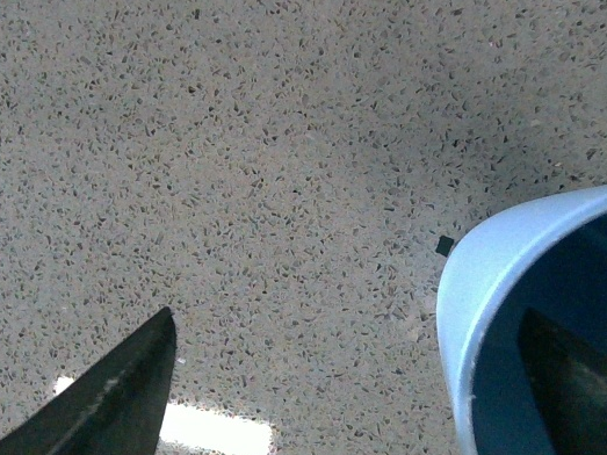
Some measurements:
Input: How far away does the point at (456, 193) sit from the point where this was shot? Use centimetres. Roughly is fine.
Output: roughly 18 cm
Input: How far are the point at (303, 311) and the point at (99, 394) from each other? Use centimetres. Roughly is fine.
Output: roughly 12 cm
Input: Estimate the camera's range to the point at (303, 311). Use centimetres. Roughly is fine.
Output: roughly 19 cm
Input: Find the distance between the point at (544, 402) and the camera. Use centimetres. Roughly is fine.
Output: roughly 9 cm
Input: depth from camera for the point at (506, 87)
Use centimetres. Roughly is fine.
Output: roughly 17 cm
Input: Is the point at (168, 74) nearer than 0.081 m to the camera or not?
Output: nope
